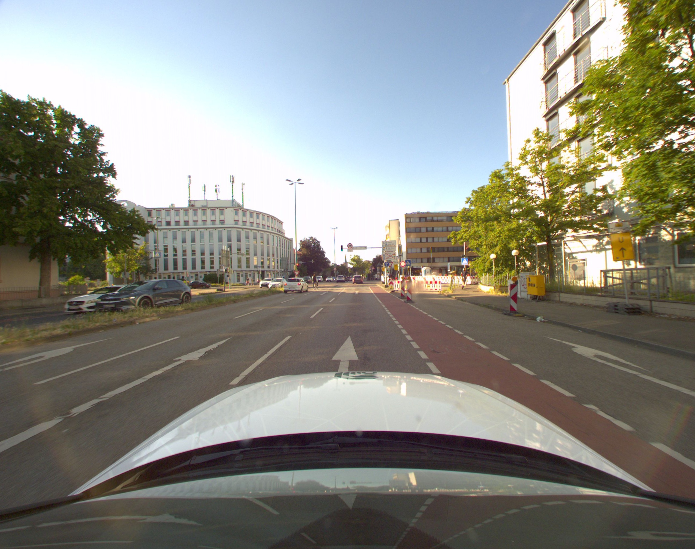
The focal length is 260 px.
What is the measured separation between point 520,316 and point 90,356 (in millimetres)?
12330

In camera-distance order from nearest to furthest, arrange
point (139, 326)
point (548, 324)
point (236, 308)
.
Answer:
point (548, 324) → point (139, 326) → point (236, 308)

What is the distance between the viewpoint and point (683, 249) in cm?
1424

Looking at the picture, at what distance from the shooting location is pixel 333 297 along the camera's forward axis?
19376 mm

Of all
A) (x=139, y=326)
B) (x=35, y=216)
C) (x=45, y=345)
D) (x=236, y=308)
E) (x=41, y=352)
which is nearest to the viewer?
(x=41, y=352)

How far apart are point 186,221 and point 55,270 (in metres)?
53.9

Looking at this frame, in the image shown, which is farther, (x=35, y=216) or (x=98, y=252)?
(x=98, y=252)

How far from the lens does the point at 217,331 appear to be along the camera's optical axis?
773 cm

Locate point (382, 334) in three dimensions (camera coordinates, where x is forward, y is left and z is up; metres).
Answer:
(6.90, -0.81, -1.62)

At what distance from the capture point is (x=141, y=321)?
9.35m

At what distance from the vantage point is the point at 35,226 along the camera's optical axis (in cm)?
1652

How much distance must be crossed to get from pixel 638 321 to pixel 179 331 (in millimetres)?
13211

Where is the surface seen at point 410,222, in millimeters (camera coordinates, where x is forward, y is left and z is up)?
(72116, -15994, 13784)

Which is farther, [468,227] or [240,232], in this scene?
[240,232]

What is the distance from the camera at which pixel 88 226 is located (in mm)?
21832

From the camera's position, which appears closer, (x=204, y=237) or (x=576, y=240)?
(x=576, y=240)

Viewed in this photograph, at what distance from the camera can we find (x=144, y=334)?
7.32 meters

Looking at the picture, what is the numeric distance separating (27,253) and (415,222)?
68.5 m

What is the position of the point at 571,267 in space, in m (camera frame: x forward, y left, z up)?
(14.94, -12.58, 0.30)

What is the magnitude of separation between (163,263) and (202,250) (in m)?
10.6

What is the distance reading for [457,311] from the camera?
10947mm

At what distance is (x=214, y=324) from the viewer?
887cm

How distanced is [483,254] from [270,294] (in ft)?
59.5
